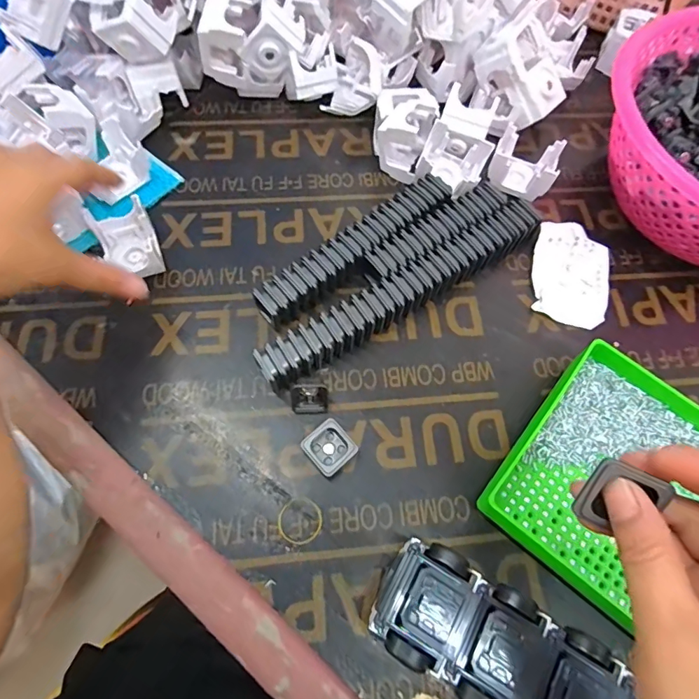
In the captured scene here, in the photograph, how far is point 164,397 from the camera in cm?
33.1

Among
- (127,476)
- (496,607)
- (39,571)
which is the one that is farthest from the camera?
(39,571)

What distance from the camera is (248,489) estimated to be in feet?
1.01

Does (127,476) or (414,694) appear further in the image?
(127,476)

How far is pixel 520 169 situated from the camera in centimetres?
42.2

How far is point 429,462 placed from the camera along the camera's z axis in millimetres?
321

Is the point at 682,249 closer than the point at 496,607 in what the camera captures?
No

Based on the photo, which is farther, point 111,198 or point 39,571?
point 39,571

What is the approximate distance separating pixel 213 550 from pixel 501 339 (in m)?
0.26

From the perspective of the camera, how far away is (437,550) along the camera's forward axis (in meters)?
0.26

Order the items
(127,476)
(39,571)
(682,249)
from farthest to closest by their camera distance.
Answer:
(39,571)
(682,249)
(127,476)

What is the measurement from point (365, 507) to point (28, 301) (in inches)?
12.07

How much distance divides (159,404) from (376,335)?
17.1cm

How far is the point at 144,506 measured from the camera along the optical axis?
11.43 inches

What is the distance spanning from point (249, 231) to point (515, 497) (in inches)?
11.69

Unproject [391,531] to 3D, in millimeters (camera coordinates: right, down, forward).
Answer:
(28, 122, 302)

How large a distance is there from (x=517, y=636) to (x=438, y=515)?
82mm

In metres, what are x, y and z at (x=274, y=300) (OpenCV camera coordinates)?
(-0.056, -0.036, 0.338)

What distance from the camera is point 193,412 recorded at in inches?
12.92

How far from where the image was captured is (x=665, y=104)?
1.289 ft

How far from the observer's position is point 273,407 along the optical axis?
33.2 cm

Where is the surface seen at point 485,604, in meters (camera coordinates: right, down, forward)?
(0.076, 0.142, 0.252)

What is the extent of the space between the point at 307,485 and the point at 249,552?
0.06 meters
